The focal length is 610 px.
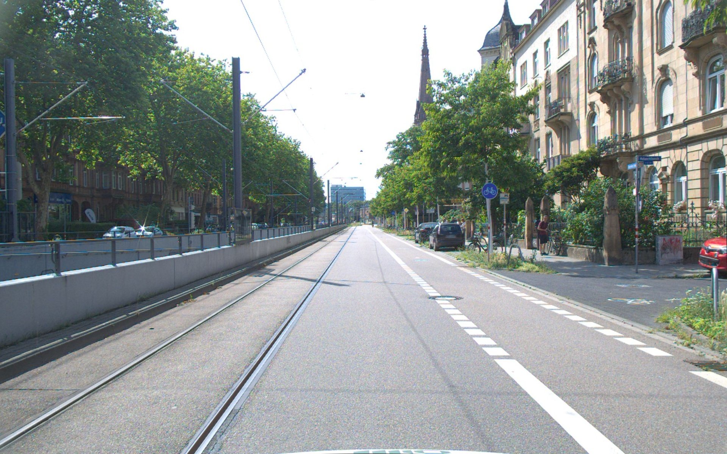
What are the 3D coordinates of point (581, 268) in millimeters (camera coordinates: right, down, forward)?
(6954, 1427, 20049)

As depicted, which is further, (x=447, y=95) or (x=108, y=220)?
(x=108, y=220)

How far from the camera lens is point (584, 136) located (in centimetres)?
3956

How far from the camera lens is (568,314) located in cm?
1066

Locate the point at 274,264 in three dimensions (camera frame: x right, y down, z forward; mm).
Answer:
(-3640, 1519, 23519)

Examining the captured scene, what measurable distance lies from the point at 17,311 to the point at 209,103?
5347 cm

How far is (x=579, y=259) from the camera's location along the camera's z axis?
23117 millimetres

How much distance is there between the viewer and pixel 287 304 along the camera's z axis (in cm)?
1189

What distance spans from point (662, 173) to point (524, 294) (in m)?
19.1

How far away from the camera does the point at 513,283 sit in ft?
53.0

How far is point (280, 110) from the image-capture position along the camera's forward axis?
2147 cm

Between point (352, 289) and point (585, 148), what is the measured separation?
2404cm

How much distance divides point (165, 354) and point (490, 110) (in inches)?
696

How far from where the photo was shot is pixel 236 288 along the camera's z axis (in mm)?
15107

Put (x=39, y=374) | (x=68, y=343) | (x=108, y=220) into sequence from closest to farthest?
1. (x=39, y=374)
2. (x=68, y=343)
3. (x=108, y=220)

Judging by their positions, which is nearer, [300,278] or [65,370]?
[65,370]

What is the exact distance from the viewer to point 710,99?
25558 mm

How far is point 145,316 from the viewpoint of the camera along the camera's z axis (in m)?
10.2

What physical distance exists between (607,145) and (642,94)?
4.56m

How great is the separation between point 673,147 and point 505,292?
1850cm

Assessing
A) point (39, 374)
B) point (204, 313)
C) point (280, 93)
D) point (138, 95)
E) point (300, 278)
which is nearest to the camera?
point (39, 374)

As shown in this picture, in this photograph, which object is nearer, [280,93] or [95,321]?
[95,321]

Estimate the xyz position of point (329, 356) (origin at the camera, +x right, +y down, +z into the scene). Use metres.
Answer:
(-0.46, 1.48, 7.16)
